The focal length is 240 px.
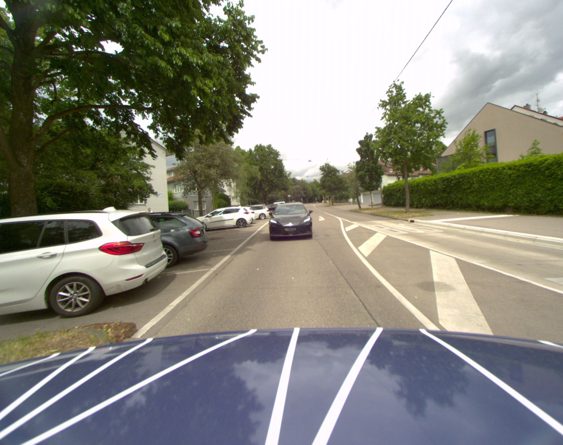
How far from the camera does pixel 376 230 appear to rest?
12.3 m

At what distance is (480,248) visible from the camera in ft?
23.0

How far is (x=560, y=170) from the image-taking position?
9.96 m

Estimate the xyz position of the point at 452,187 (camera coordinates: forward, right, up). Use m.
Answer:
(17.63, 13.10, 2.63)

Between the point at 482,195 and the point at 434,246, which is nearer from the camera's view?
the point at 434,246

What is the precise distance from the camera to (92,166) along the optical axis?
61.3 ft

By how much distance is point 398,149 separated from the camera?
16522 mm

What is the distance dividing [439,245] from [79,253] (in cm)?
901

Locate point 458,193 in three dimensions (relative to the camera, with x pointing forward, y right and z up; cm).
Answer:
(1704, 1314, 211)

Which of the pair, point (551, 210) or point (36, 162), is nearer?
point (36, 162)

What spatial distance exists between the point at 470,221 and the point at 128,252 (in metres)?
14.5

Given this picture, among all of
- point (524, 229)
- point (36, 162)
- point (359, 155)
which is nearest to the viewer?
point (36, 162)

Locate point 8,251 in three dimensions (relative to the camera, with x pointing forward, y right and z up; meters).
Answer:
(4.00, -4.04, -0.42)

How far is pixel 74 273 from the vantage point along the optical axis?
3918 millimetres

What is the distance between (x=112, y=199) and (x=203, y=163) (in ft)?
22.5

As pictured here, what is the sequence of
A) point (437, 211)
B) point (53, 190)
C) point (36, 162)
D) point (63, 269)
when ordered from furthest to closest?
point (437, 211) → point (53, 190) → point (36, 162) → point (63, 269)

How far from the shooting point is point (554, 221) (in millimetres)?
9876

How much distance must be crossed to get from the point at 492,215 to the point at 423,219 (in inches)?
146

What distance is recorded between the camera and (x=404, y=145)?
620 inches

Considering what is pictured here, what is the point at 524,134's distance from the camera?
978 inches

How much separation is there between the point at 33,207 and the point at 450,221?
17142 millimetres

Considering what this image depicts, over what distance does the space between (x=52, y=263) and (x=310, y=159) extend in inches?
1218

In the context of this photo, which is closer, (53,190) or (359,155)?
(53,190)
